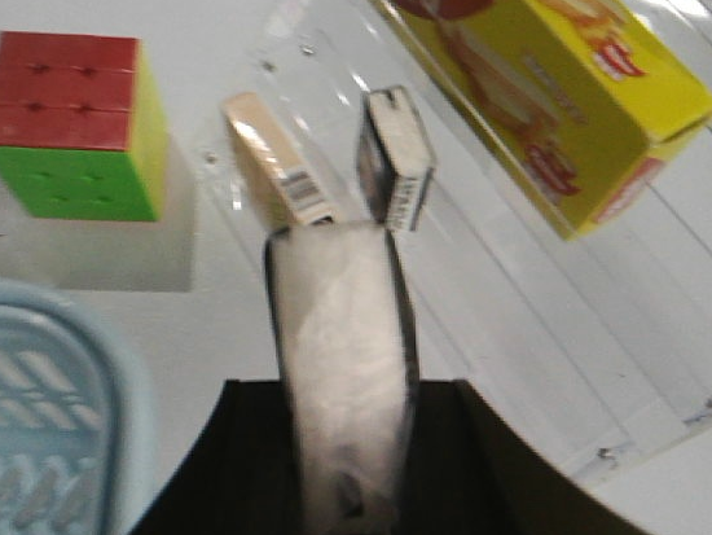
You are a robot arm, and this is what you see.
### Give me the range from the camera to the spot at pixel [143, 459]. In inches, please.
About 8.8 inches

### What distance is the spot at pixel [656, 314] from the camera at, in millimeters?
About 485 millimeters

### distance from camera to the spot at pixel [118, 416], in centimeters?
About 22.8 centimeters

